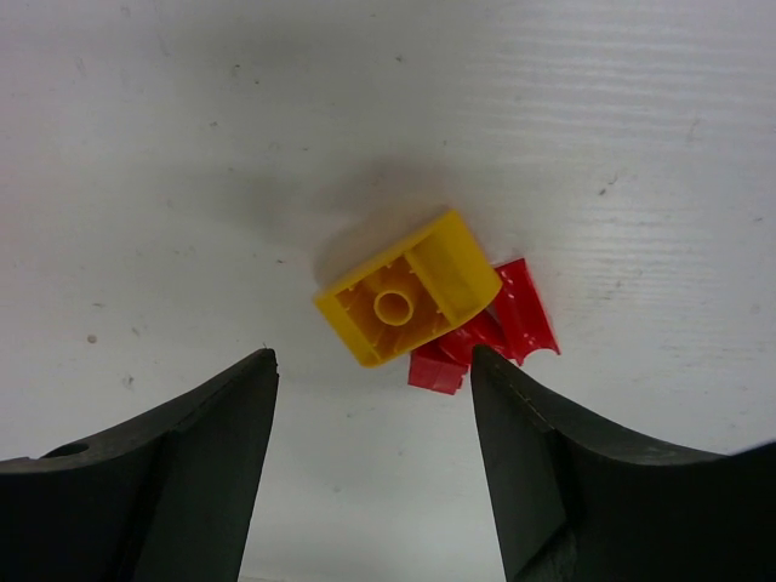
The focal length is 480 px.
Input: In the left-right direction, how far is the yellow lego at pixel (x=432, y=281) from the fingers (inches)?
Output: 0.7 in to the right
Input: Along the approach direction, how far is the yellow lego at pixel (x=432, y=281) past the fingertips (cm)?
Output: 2.2 cm
